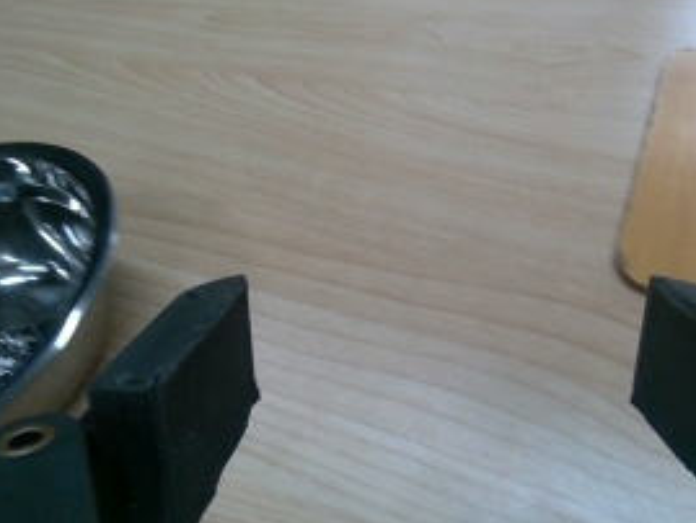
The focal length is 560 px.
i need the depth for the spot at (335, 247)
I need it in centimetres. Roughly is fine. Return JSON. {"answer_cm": 22}
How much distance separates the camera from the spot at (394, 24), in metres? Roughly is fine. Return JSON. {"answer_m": 0.31}
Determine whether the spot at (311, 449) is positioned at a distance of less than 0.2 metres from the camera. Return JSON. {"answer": true}
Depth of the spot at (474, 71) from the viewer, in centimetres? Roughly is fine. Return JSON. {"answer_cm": 27}
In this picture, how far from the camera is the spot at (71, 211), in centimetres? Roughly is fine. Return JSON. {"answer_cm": 21}
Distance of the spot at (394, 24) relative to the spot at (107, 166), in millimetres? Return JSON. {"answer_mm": 168}
